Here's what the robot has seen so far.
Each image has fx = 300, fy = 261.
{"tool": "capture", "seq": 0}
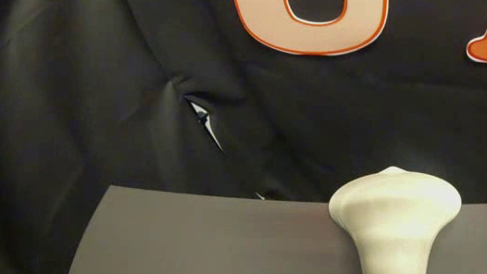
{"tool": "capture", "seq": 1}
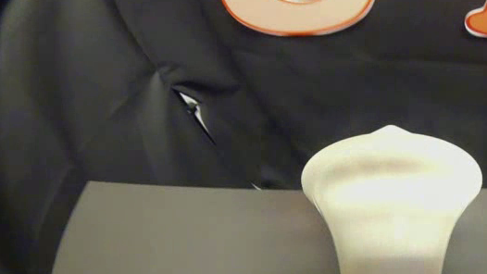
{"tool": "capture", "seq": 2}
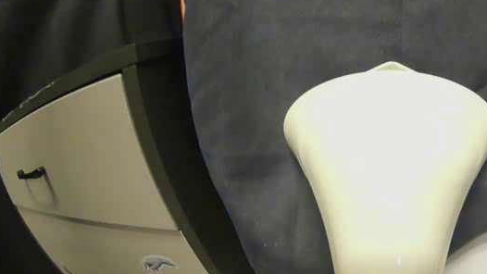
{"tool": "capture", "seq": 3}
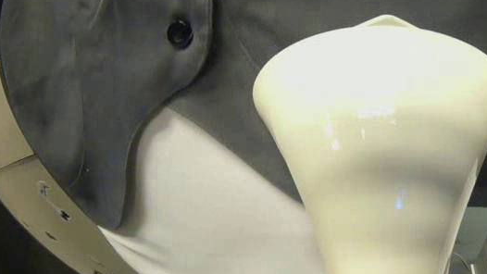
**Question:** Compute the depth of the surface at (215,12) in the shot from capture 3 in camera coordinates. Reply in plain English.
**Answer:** The surface at (215,12) in the shot from capture 3 sits about 0.149 m away.

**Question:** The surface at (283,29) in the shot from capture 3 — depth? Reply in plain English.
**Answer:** About 0.140 m from the camera.

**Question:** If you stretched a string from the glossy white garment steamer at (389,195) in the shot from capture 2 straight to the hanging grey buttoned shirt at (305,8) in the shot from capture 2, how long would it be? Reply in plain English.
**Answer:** approx 0.127 m

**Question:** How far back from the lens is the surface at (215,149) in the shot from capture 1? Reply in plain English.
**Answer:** 0.932 m or so.

